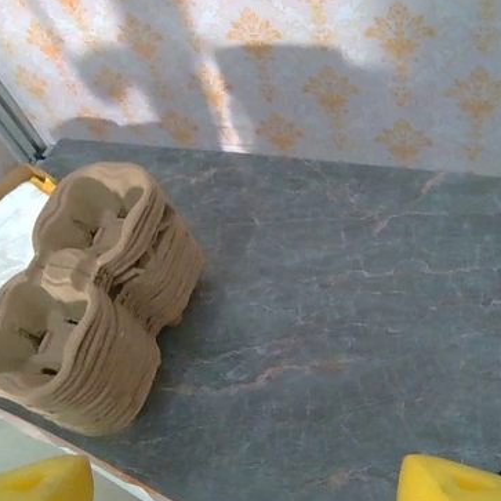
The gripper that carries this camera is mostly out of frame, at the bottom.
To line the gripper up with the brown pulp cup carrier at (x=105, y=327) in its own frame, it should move 10.6 cm left and 14.1 cm down.
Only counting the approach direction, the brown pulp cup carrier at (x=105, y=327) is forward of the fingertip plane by 28.4 cm.
